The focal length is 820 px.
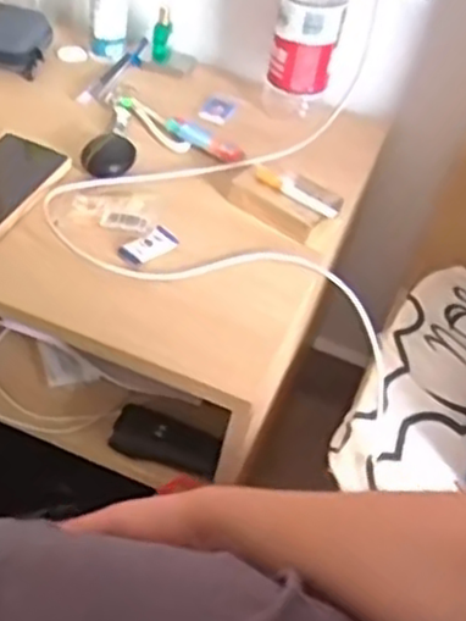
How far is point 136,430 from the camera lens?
2.578 feet

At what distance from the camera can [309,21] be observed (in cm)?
81.7

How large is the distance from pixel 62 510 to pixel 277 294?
1.203 ft

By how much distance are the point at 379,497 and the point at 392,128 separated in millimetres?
559

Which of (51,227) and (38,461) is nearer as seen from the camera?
(51,227)

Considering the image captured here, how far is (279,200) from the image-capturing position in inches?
30.25

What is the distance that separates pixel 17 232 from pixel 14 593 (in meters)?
0.39

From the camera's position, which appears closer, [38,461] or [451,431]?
[451,431]

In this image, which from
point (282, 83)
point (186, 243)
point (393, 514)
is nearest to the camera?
point (393, 514)

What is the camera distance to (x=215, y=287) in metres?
0.69

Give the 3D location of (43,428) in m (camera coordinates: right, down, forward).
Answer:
(-0.189, 0.117, 0.802)

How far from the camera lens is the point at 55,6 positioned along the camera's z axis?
0.97m

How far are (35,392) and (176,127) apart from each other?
30.1cm

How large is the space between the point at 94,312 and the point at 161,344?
0.06m

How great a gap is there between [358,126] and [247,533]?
53.1 centimetres

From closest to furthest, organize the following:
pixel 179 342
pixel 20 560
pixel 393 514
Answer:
pixel 20 560 < pixel 393 514 < pixel 179 342

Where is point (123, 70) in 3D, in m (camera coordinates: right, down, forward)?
(-0.119, -0.258, 0.911)

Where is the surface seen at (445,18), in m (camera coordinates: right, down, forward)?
(0.202, -0.279, 0.857)

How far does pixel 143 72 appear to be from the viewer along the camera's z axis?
0.91 m

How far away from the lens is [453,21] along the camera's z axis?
2.814 ft

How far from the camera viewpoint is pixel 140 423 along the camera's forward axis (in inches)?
31.14

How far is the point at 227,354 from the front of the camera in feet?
2.24

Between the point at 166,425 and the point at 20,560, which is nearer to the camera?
the point at 20,560
